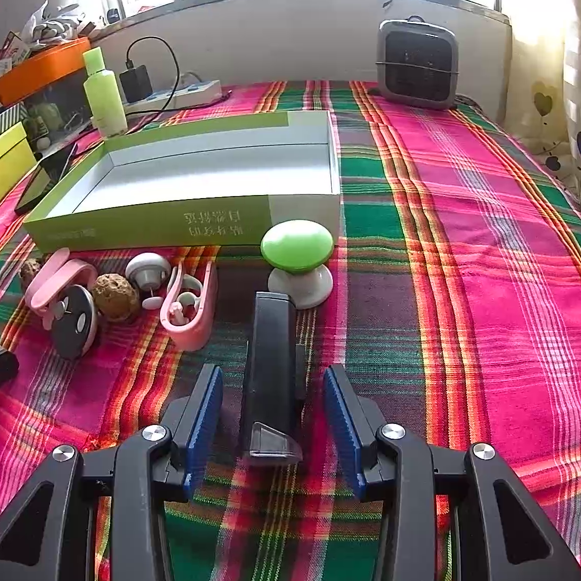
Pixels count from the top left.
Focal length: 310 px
**One person says the green-topped knob @ (x=296, y=246) is left of the green bottle @ (x=101, y=90) in the camera view; another says right. Which word did the mistaken person use: right or left?**
Left.

**Which side of the small grey heater @ (x=417, y=56), left or right as the camera sees it, would you poke so that it slides farther from the black phone @ (x=53, y=166)?**
Left.

**Suppose the frame gets spun around a half turn. Would the green bottle @ (x=101, y=90) then be to the right or left of the green-topped knob @ (x=296, y=246)?**
Right.

**Would a leftward swipe starting at the black phone @ (x=53, y=166), as seen by the camera, head toward the small grey heater @ (x=417, y=56)?**
No.

